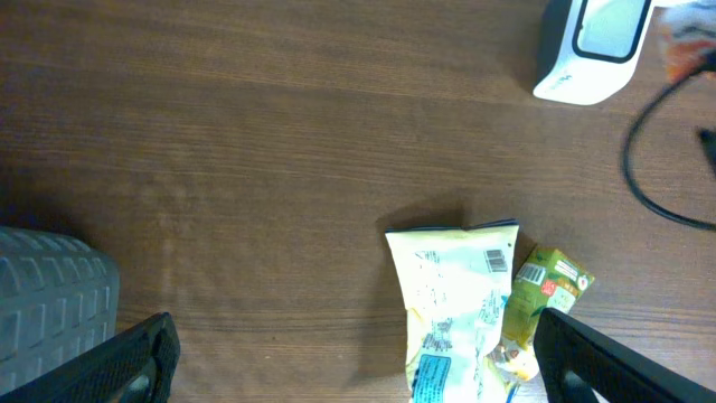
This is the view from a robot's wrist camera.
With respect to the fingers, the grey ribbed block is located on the left.
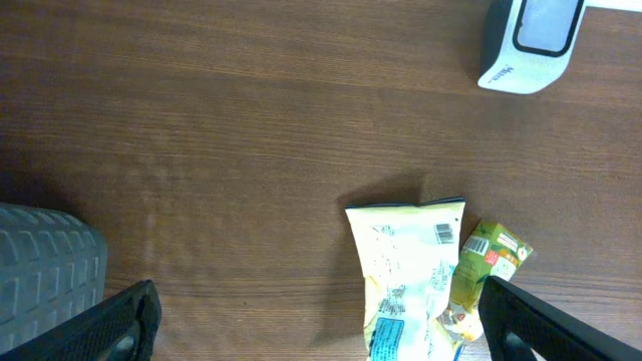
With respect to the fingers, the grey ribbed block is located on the left.
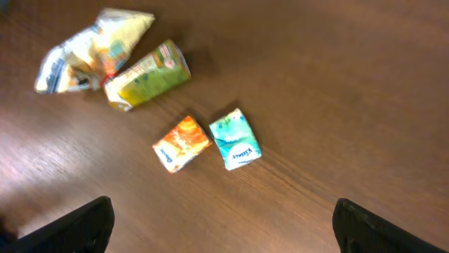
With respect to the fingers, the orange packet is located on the left.
